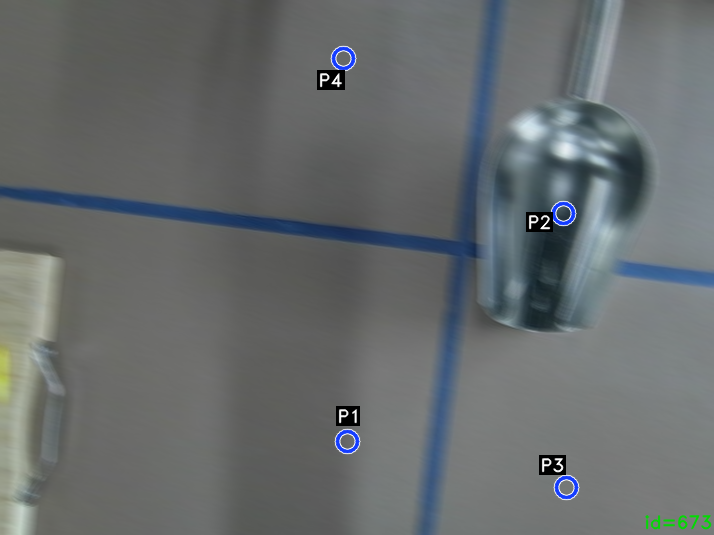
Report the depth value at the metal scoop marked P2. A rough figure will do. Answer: 13 inches
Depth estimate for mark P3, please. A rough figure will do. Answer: 14 inches
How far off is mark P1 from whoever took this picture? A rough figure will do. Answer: 14 inches
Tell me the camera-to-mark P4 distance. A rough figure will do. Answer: 14 inches
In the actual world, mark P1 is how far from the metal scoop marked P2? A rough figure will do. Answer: 8 inches
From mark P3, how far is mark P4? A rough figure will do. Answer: 13 inches
